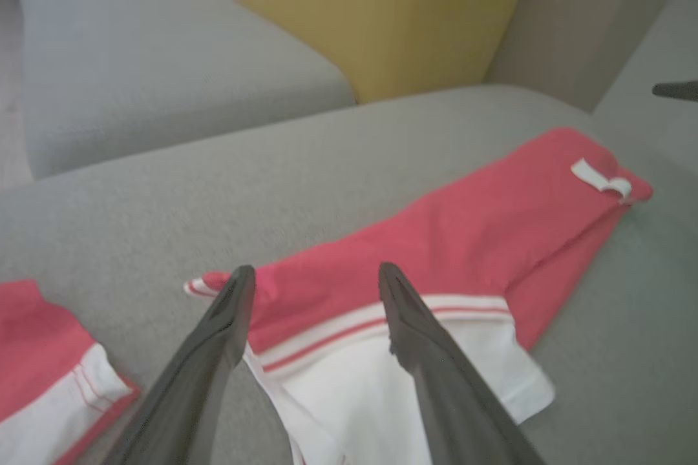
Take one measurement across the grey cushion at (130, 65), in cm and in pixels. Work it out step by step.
Real span: about 51.2 cm
Edges: (24, 90), (281, 30)
Span in pixels = sqrt((281 - 24)^2 + (90 - 30)^2) = 264 px
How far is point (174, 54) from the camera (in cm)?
52.7
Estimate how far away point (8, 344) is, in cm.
16.9
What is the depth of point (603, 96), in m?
0.749
